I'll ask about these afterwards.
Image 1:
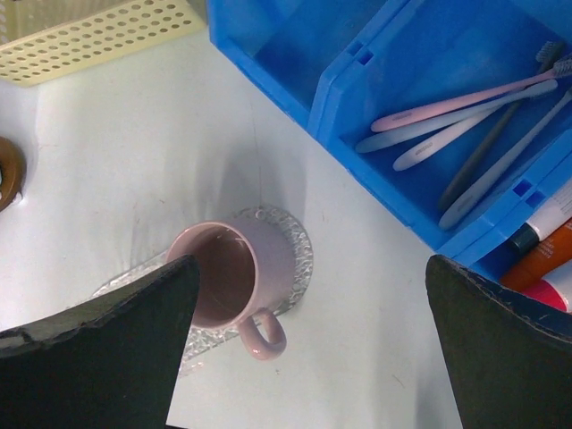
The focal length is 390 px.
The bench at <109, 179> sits 47.1 centimetres from the camera.
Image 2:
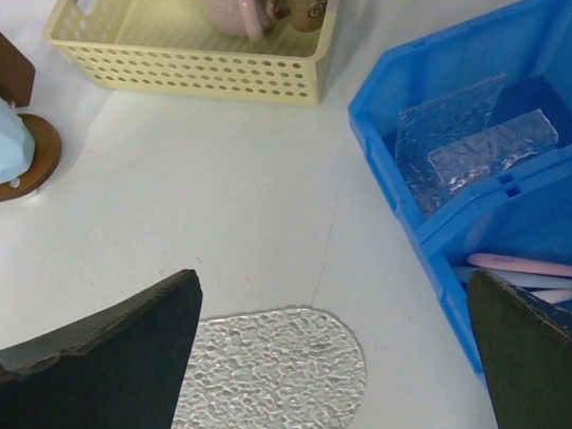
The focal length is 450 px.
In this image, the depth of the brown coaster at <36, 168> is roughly 49.4 centimetres.
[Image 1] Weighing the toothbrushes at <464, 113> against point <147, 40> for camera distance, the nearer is the toothbrushes at <464, 113>.
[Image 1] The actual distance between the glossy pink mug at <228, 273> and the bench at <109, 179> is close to 19.4 centimetres.
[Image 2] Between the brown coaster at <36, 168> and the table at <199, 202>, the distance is 17.2 centimetres.
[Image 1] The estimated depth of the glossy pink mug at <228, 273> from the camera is 40.7 centimetres.
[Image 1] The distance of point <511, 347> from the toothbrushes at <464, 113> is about 30.7 centimetres.
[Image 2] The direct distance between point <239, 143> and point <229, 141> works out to 1.1 centimetres.
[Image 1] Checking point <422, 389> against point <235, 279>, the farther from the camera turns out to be point <235, 279>.
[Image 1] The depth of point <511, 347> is 8.1 centimetres.
